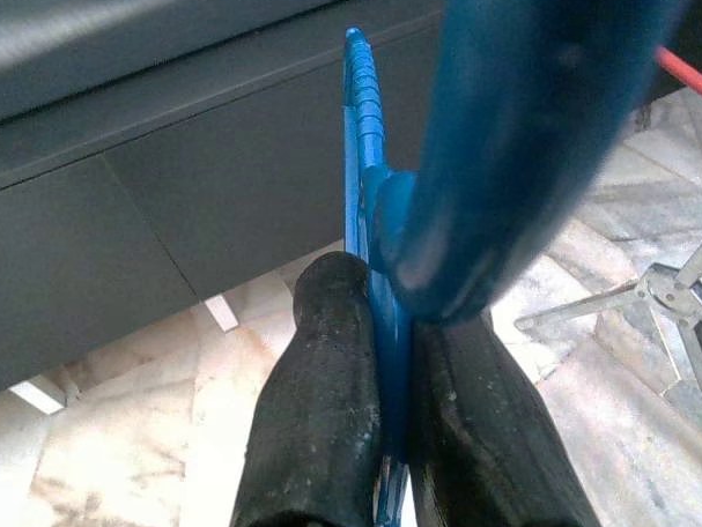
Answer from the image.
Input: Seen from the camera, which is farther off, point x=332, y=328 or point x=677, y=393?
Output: Point x=677, y=393.
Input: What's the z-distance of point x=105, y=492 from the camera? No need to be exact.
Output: 83 cm.
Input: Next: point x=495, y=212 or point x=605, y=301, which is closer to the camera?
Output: Point x=495, y=212.
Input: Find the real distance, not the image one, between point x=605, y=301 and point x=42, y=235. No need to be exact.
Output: 80 cm.
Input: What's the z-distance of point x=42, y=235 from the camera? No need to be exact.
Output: 59 cm.
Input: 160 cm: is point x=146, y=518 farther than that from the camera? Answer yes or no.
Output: No.
